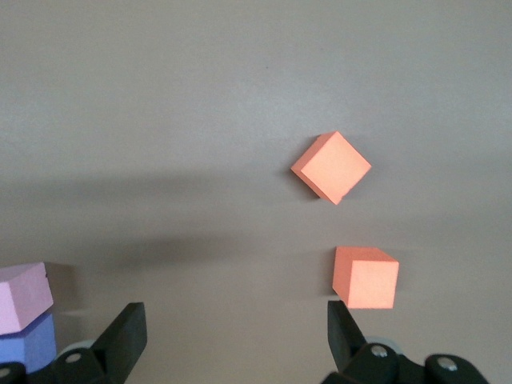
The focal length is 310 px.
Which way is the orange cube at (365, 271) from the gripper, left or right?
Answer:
right
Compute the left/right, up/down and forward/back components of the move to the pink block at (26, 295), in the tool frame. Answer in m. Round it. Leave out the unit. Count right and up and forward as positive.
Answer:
(-0.26, -0.08, 0.19)
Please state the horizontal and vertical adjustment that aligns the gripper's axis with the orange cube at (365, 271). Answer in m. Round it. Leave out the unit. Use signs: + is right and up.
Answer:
(0.14, -0.06)
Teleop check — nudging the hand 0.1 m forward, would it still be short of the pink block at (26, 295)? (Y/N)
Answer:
Y
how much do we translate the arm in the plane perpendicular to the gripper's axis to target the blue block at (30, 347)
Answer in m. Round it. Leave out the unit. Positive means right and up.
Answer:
(-0.26, -0.15)
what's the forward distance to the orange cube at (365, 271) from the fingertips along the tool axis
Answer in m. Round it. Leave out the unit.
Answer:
0.21
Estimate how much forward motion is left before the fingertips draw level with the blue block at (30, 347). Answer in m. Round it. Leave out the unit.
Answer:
0.19
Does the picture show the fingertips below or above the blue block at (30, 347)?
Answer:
above
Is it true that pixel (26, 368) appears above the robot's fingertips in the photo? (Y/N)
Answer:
N
